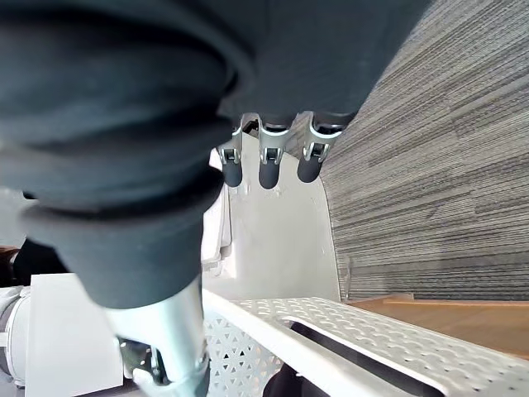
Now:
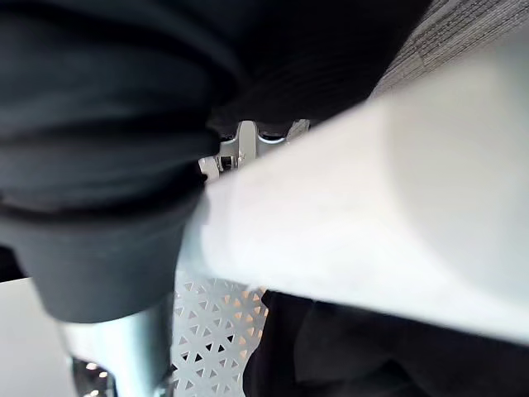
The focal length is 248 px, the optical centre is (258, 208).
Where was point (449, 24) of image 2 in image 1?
[488, 116]
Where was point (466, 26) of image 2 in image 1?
[504, 121]
